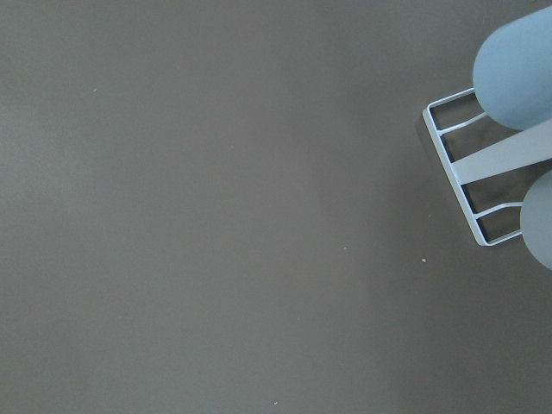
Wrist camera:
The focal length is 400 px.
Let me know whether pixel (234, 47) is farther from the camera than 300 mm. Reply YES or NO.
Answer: YES
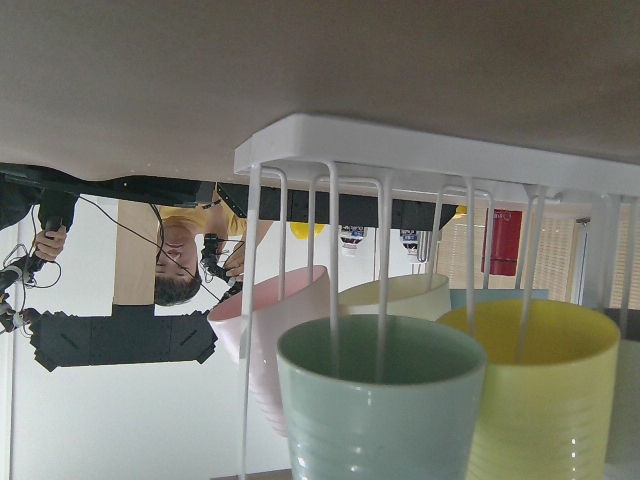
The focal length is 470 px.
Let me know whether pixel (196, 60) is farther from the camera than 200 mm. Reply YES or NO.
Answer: NO
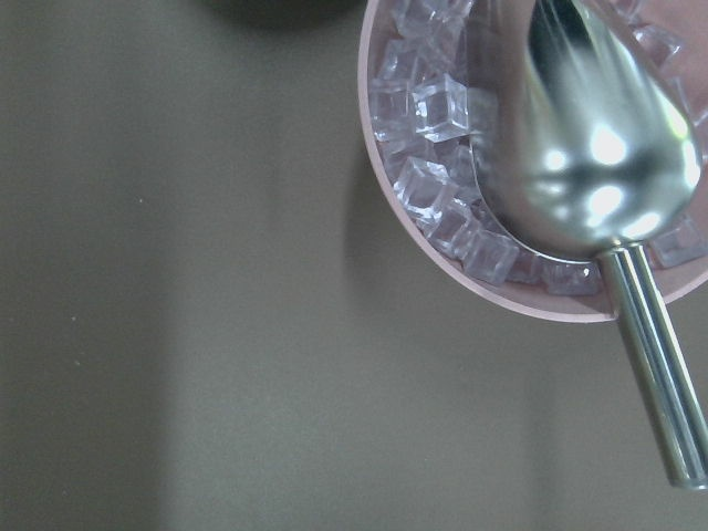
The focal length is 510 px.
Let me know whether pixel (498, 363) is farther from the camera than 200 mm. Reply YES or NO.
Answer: YES
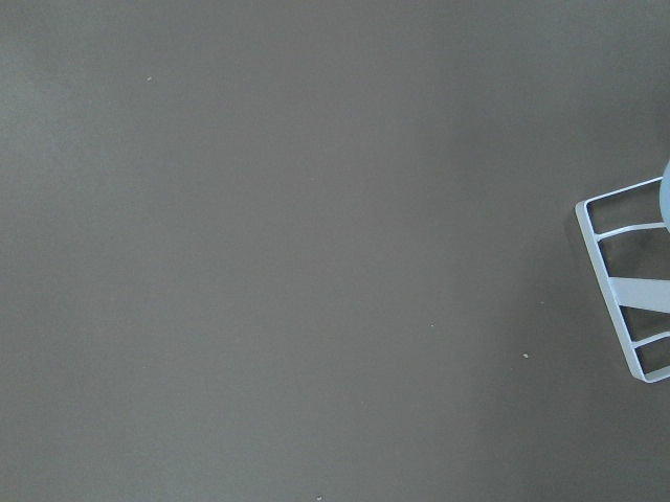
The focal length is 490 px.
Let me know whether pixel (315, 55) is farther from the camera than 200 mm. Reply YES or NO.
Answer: YES
